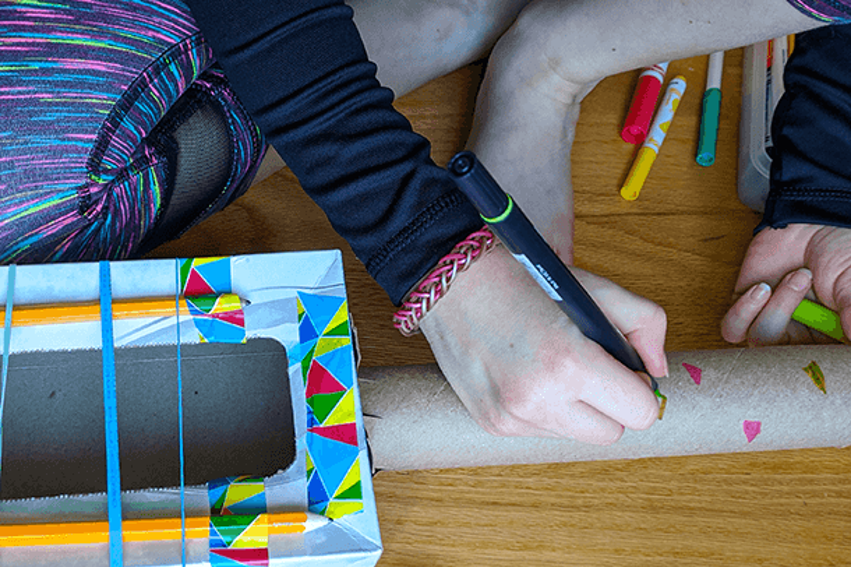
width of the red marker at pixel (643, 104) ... 14 millimetres
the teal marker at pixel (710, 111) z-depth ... 663 millimetres
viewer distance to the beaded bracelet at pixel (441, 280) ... 482 millimetres
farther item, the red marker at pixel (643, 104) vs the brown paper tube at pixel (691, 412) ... The red marker
